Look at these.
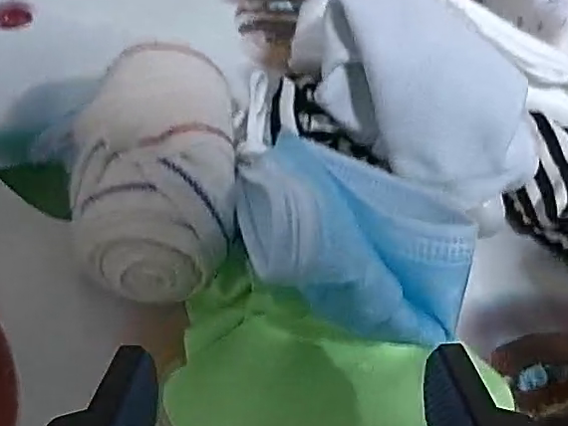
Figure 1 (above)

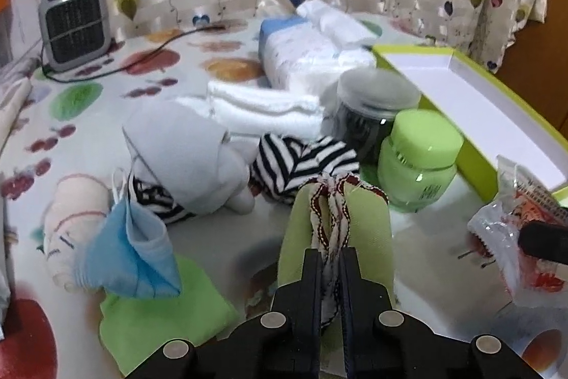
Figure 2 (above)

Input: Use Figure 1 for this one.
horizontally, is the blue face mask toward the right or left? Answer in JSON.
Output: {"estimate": "right"}
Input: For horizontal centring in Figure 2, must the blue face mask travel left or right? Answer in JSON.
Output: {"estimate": "right"}
